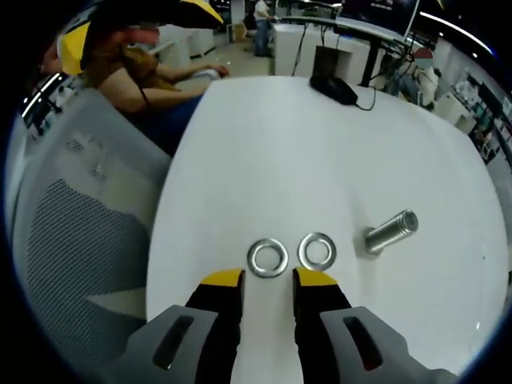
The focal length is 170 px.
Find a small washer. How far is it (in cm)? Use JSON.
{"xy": [266, 243], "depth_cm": 14.9}
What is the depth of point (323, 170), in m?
0.187
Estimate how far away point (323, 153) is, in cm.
20.1
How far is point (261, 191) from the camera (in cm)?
17.6
